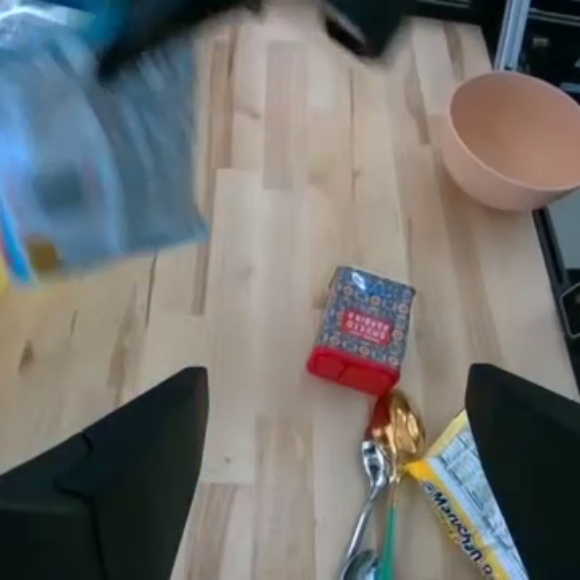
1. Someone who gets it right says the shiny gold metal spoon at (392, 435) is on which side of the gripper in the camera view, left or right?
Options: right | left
right
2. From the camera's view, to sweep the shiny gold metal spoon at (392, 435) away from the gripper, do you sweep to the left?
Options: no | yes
no
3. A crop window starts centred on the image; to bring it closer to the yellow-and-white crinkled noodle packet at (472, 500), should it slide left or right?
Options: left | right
right
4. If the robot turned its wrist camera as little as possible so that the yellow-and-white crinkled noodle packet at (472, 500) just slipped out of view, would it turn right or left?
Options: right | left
left
